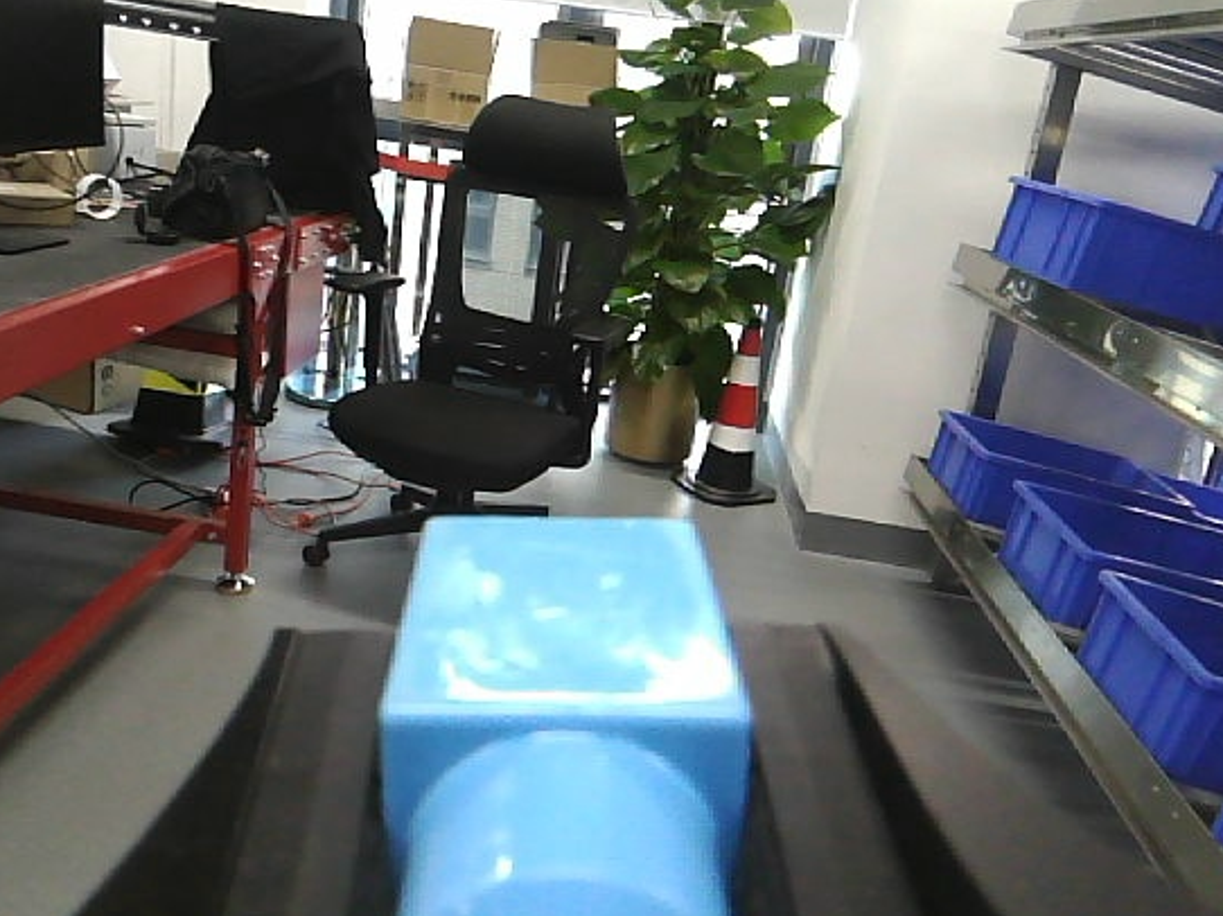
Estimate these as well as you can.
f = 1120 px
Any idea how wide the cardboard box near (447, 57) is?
0.24 m.

